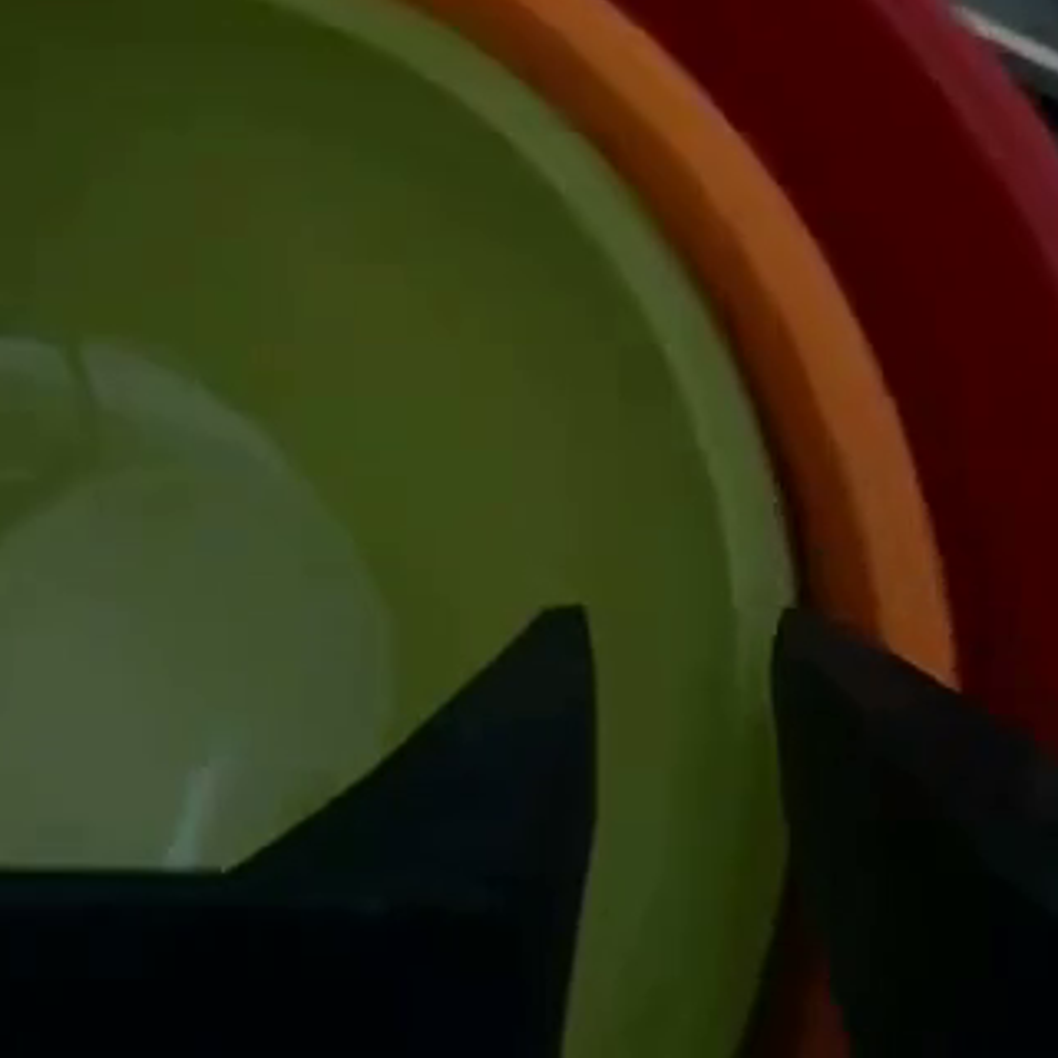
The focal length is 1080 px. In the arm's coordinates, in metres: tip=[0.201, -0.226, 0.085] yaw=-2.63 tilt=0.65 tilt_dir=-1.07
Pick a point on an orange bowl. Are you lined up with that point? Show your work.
Orange bowl: at (848, 414)
Spot straight below the gripper: (664, 662)
Error right in the picture ≈ 0.017 m
Error up in the picture ≈ 0.022 m
Picture right, in the arm's axes = (cos(yaw), sin(yaw)) = (cos(-2.63), sin(-2.63)) = (-0.872, -0.490)
Picture up, in the arm's axes = (-sin(yaw), cos(yaw)) = (0.490, -0.872)
Move = error right × picture right + error up × picture up = 0.017 × (-0.872, -0.490) + 0.022 × (0.490, -0.872) = (-0.004, -0.028) m
Goal = tip + move = (0.201, -0.226) + (-0.004, -0.028) = (0.197, -0.254) m
Distance to move = √((-0.004)² + (-0.028)²) = 0.028 m
Lined up (within 0.02 m)? 0.028 ≥ 0.02, so no
